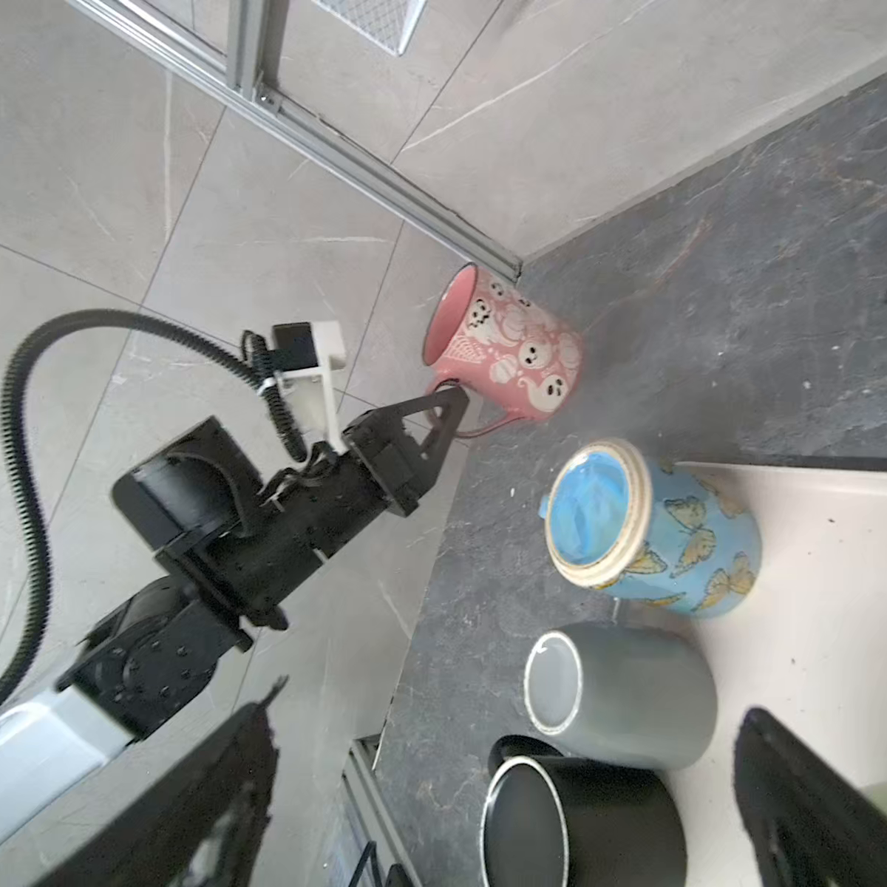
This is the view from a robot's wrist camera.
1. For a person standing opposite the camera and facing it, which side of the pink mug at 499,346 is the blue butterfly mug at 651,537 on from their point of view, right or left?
left
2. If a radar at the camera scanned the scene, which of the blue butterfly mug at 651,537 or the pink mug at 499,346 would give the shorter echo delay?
the blue butterfly mug
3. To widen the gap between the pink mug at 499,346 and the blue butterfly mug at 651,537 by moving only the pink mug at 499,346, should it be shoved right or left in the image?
left
